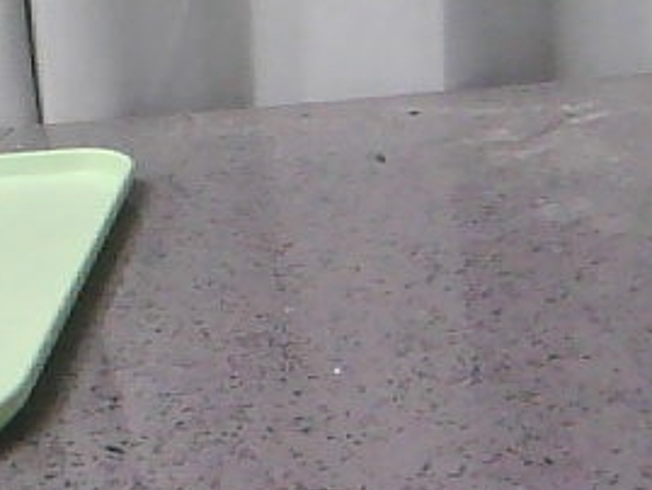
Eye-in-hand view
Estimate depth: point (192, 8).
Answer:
668 mm
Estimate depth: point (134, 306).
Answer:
422 mm
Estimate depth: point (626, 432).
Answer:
320 mm
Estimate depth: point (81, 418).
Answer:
348 mm
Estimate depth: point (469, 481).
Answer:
304 mm
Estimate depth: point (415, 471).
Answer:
310 mm
